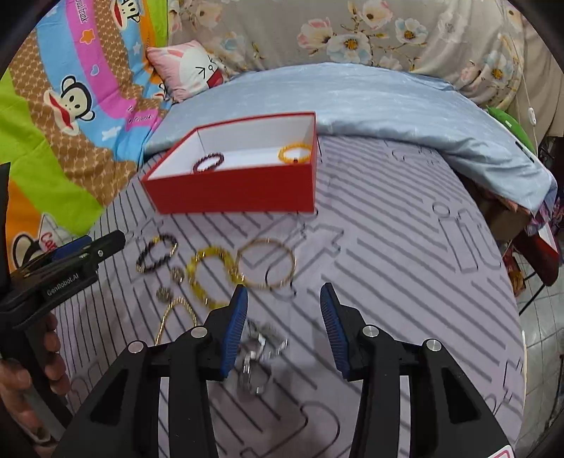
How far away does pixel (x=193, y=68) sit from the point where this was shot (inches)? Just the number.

28.1

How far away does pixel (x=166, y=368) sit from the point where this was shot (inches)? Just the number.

2.4

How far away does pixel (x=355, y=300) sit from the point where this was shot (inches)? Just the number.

7.0

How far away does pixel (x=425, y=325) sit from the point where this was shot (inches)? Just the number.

5.8

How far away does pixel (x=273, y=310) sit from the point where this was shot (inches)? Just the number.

7.2

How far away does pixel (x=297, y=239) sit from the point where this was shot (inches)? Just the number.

9.1

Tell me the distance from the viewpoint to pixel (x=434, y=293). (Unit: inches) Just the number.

6.4

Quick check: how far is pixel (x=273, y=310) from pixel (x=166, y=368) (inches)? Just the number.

5.0

